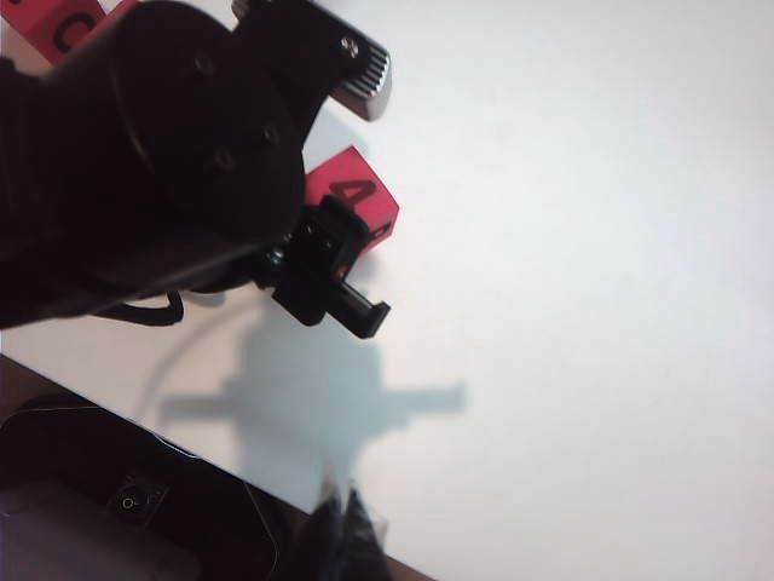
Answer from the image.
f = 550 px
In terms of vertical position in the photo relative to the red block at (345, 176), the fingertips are further down.
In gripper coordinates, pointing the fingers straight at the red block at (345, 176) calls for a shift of 1.0 inches left and 1.3 inches down.
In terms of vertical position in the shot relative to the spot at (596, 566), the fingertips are further up.
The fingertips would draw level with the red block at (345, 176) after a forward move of 9.9 inches.
